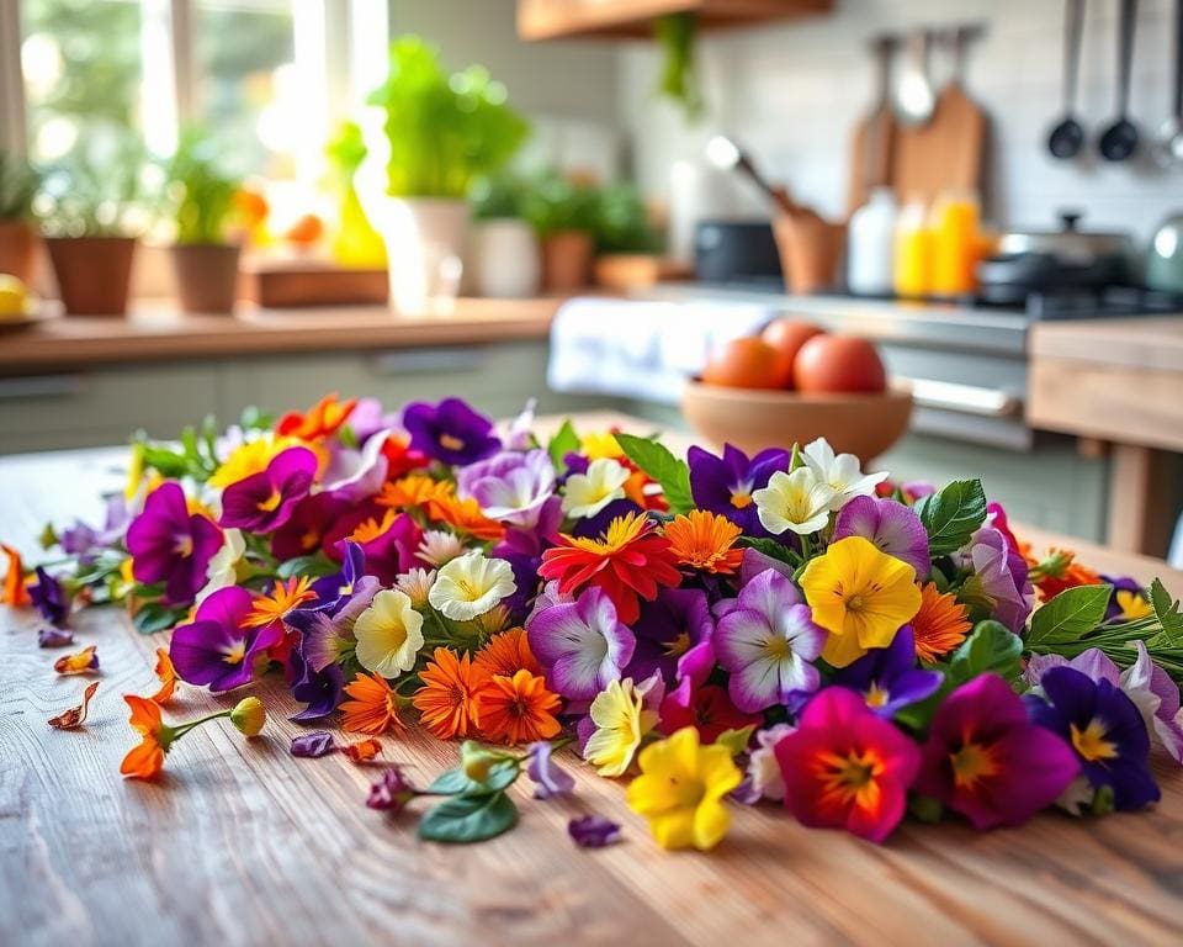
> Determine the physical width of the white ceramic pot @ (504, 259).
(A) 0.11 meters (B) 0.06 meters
(A) 0.11 meters
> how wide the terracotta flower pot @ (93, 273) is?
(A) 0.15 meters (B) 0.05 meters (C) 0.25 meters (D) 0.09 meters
(A) 0.15 meters
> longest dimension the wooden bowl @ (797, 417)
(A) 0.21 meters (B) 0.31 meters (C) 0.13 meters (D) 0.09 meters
(A) 0.21 meters
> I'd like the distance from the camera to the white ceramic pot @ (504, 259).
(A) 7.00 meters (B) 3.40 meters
(B) 3.40 meters
